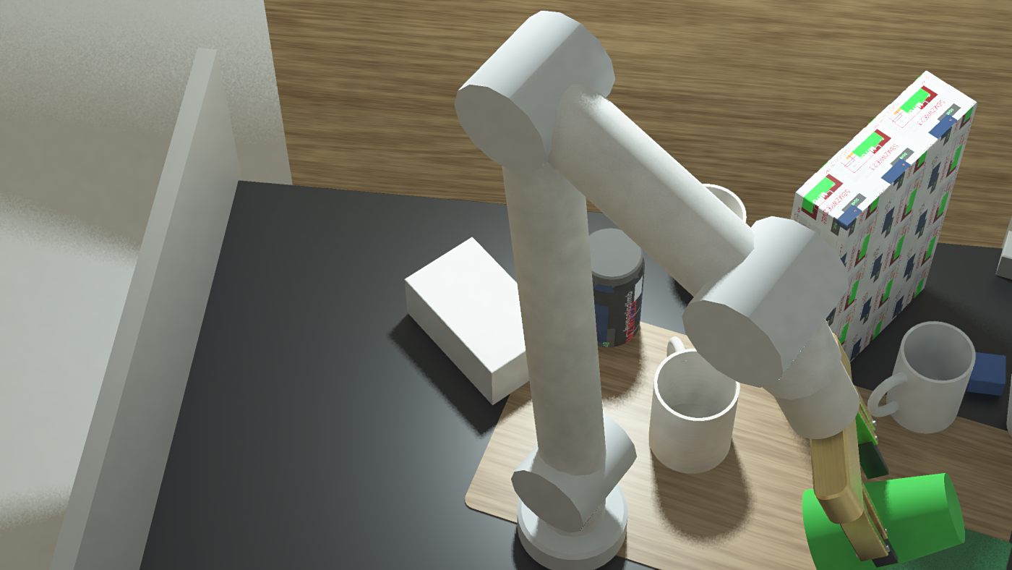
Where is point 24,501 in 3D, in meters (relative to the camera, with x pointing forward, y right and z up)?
(2.554, -0.635, -0.285)

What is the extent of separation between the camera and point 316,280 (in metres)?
2.009

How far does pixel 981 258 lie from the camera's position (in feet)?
6.621

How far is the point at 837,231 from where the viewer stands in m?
1.691

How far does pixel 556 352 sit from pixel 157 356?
0.443 metres

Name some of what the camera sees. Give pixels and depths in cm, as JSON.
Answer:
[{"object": "block", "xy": [987, 375], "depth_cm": 190.8}, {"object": "mug", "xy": [919, 393], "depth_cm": 184.2}]

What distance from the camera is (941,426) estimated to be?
1888 millimetres

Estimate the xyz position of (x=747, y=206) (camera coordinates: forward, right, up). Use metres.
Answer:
(2.425, 0.302, 0.098)

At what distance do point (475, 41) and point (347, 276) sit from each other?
14.85 inches

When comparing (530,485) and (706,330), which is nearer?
(706,330)

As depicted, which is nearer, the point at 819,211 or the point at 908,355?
the point at 819,211

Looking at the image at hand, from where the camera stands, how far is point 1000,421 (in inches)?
74.92

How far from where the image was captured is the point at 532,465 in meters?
1.712

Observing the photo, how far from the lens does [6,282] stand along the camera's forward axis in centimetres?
276.1

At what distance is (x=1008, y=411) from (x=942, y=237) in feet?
1.930

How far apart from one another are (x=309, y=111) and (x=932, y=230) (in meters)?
0.832

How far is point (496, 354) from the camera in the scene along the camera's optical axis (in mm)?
1880

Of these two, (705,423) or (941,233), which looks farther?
(941,233)
